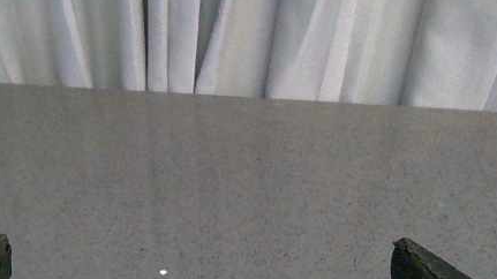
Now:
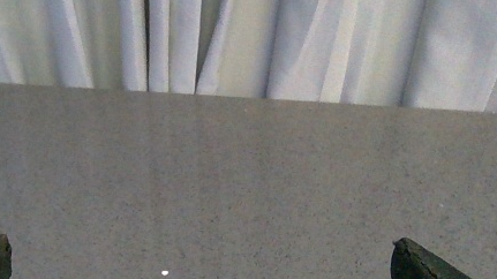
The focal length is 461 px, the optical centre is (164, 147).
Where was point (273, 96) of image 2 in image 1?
[272, 95]
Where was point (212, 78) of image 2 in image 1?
[211, 78]
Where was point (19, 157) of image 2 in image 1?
[17, 157]
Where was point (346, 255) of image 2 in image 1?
[344, 254]
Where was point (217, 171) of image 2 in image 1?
[216, 170]
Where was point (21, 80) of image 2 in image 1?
[20, 79]
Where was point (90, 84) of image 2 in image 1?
[89, 84]
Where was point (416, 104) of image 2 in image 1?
[415, 103]
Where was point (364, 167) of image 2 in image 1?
[363, 166]
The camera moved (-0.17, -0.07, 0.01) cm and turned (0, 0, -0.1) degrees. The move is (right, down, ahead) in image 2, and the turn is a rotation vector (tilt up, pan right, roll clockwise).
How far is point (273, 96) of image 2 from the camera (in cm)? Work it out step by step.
Match in image 1: (272, 95)
Lens distortion: small
Without the rotation = (272, 95) rotated by (0, 0, 0.1) degrees = (272, 95)
Disparity in x = 272 − 273 = -1 px, too small to triangulate
Depth ≈ 64.2 cm
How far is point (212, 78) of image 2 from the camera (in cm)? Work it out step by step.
Match in image 1: (211, 78)
Lens distortion: small
Without the rotation = (211, 78) rotated by (0, 0, 0.1) degrees = (211, 78)
Disparity in x = 211 − 212 = -1 px, too small to triangulate
Depth ≈ 64.9 cm
